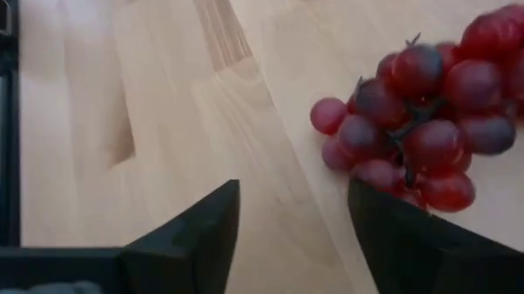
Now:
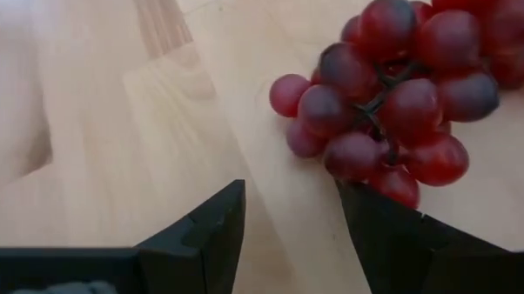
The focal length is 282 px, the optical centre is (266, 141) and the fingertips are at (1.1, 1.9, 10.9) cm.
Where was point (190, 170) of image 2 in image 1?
[250, 171]
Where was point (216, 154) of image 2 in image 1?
[273, 157]
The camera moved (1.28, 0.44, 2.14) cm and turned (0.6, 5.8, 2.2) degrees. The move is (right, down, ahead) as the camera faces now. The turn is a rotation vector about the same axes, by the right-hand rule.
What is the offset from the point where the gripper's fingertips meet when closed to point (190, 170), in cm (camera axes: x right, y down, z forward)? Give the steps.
In image 1: (250, 171)
Lens distortion: small
Without the rotation = (250, 171) rotated by (-0.6, -5.8, -2.2) degrees = (222, 175)
Shift in x = 222 - 190 = 32 px
Pixels from centre = 222 - 266 = -44 px
Depth = (focal length · move right - pixels from centre · move ahead) / shift = (282 · 1.28 - (-44) · 2.14) / 32 = (360.96 - (-94.16)) / 32 = 455.12 / 32 = 14.2 cm
Right of the camera = (x - centre x) · depth / focal length = (190 - 266) · 14.2 / 282 = -3.8 cm
Down from the camera = (y - centre y) · depth / focal length = (170 - 141) · 14.2 / 282 = 1.5 cm
From the fingertips = (right, down, depth) - fingertips = (-3.8, 1.5, 14.2) - (1.1, 1.9, 10.9) = (-4.9, -0.4, 3.3) cm
Would the fingertips close on that exact spot? no
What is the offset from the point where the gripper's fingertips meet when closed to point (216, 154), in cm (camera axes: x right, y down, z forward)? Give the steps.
In image 1: (273, 157)
Lens distortion: small
Without the rotation = (273, 157) rotated by (-0.6, -5.8, -2.2) degrees = (245, 160)
Shift in x = 245 - 216 = 29 px
Pixels from centre = 245 - 266 = -21 px
Depth = (focal length · move right - pixels from centre · move ahead) / shift = (282 · 1.28 - (-21) · 2.14) / 29 = (360.96 - (-44.94)) / 29 = 405.9 / 29 = 14.0 cm
Right of the camera = (x - centre x) · depth / focal length = (216 - 266) · 14.0 / 282 = -2.5 cm
Down from the camera = (y - centre y) · depth / focal length = (154 - 141) · 14.0 / 282 = 0.6 cm
From the fingertips = (right, down, depth) - fingertips = (-2.5, 0.6, 14.0) - (1.1, 1.9, 10.9) = (-3.6, -1.3, 3.1) cm
Would the fingertips close on that exact spot? no
